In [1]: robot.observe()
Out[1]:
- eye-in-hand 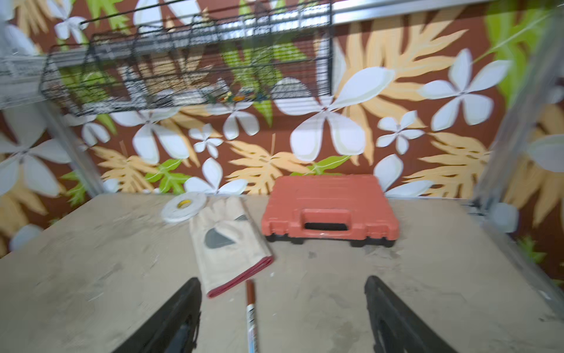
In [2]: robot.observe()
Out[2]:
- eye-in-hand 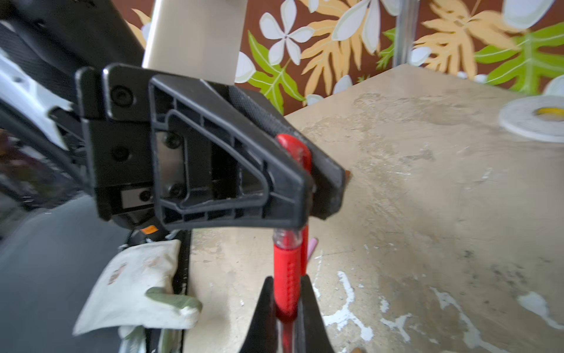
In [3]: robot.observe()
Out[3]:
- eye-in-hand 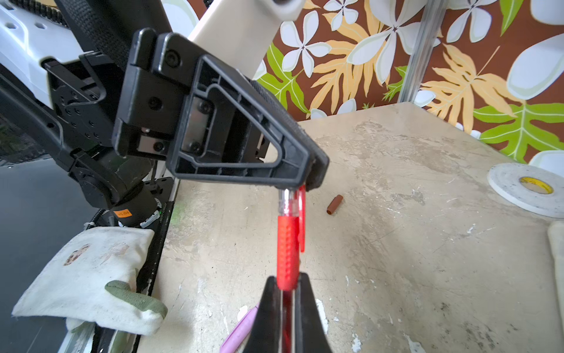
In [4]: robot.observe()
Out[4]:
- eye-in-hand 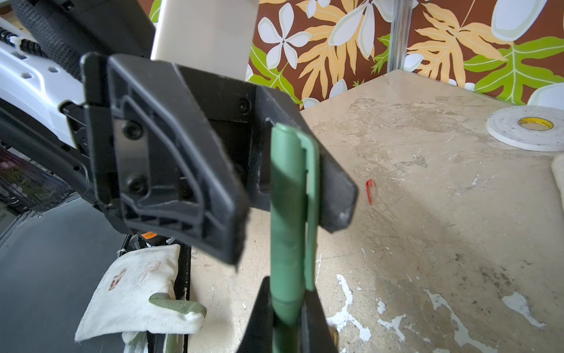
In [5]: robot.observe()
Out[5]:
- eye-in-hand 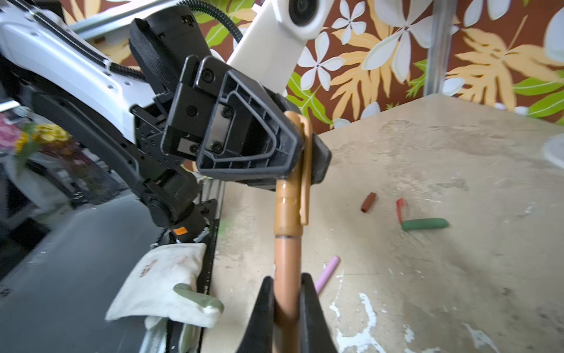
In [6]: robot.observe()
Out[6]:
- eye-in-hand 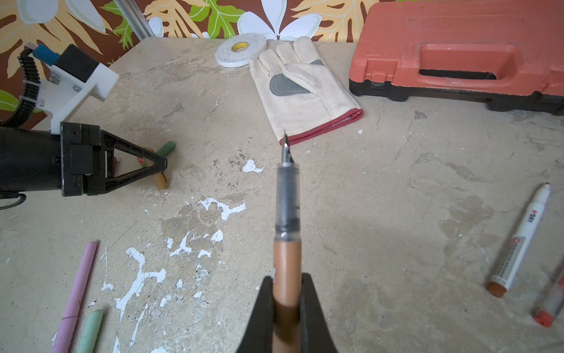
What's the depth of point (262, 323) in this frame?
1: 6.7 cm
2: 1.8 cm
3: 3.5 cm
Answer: 1
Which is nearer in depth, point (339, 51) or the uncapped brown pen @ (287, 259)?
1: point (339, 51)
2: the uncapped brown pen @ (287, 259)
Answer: 2
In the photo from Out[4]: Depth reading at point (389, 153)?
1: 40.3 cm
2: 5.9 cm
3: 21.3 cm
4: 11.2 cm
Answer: 1
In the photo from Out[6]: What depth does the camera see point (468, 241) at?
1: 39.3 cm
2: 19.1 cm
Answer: 2
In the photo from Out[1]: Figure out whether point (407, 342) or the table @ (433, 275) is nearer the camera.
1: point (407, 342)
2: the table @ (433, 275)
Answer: 1
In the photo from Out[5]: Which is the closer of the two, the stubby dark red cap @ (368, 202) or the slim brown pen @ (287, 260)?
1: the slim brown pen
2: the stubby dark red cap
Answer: 1
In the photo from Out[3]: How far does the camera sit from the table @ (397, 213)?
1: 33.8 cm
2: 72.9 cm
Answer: 1
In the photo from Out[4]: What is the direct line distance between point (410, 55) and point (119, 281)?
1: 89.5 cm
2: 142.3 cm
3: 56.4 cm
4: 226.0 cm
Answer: 1
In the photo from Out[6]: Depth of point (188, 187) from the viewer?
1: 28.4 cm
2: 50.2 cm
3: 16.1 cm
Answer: 1
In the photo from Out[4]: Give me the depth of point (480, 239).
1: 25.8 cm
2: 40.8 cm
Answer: 1
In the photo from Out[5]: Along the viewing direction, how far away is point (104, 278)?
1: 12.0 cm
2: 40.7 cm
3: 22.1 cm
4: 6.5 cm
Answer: 2
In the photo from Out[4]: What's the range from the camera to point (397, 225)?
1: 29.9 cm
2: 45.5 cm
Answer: 1
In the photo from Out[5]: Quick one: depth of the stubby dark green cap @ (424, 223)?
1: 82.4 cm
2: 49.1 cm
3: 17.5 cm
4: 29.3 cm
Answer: 4
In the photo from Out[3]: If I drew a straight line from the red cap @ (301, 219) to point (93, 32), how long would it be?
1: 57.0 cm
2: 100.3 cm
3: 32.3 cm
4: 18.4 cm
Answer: 4
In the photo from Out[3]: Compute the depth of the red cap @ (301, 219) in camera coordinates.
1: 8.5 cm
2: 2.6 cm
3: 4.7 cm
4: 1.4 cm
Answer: 1
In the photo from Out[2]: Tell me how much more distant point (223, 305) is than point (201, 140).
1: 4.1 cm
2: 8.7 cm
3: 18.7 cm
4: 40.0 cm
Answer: 3
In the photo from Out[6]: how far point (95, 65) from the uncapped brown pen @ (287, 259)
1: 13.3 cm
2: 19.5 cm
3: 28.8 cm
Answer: 3
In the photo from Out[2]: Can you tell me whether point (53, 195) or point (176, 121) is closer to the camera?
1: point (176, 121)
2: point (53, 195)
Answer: 1
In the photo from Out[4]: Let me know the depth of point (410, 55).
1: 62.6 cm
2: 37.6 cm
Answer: 1
